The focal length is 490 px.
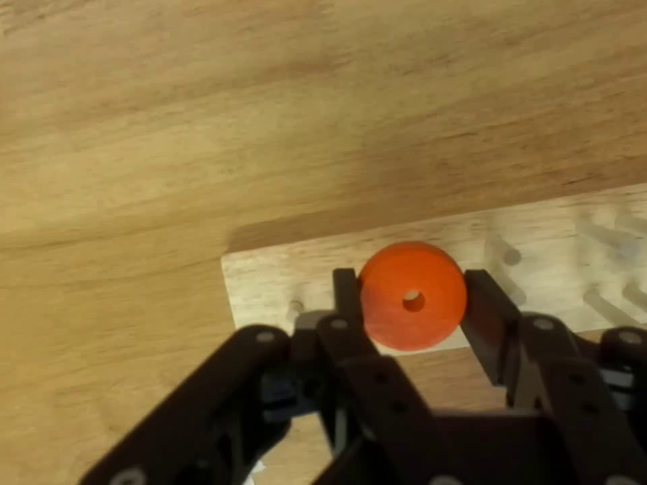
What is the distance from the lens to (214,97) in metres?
0.200

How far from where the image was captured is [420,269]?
15.6cm

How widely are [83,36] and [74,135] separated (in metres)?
0.040

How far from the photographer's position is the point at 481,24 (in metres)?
0.186

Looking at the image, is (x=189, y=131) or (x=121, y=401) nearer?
(x=189, y=131)

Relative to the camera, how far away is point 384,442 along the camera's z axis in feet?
0.255

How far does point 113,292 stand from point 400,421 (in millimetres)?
173

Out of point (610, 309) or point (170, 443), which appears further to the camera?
point (610, 309)

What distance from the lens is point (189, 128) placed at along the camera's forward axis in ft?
0.666

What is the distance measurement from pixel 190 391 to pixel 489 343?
0.283 ft

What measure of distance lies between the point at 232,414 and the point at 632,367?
0.293ft

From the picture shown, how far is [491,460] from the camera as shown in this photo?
0.274ft

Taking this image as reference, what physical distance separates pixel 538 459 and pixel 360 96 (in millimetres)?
147

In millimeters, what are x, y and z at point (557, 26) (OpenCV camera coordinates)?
(86, -80, 183)

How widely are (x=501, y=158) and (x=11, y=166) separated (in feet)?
0.674

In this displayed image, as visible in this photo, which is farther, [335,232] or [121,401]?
[121,401]

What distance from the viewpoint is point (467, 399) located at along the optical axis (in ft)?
0.699

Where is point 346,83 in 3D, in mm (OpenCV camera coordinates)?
(9, -62, 194)

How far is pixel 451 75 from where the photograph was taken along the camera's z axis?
190 millimetres

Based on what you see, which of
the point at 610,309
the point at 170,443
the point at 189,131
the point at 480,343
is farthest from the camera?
the point at 189,131

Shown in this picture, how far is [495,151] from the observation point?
0.634 ft

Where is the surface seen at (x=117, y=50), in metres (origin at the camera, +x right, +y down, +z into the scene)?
(-0.083, -0.078, 0.200)

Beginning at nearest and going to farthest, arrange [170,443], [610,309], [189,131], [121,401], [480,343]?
1. [170,443]
2. [480,343]
3. [610,309]
4. [189,131]
5. [121,401]
